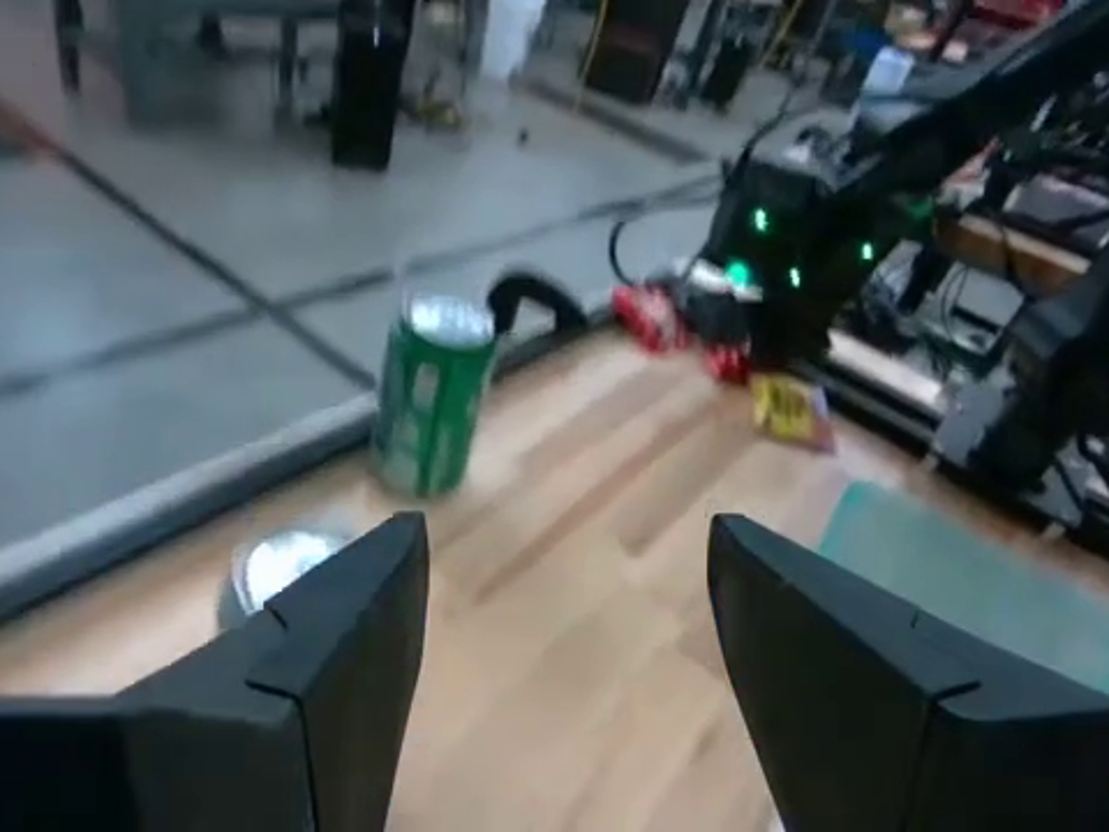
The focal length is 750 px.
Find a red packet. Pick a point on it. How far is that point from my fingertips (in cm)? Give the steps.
Where the fingertips would meet: at (577, 553), depth ≈ 11.0 cm
Red packet: at (789, 403), depth ≈ 67.9 cm
Forward = object depth − fingertip depth = 67.9 − 11.0 = 56.9 cm
Right of the fingertips ≈ 24.5 cm
Down from the fingertips ≈ -3.7 cm
Distance = √(forward² + right² + down²) = √(56.9² + 24.5² + (-3.7)²) = 62.1 cm
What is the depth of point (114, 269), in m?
2.248
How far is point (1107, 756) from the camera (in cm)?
4.6
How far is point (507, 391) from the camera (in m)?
0.614
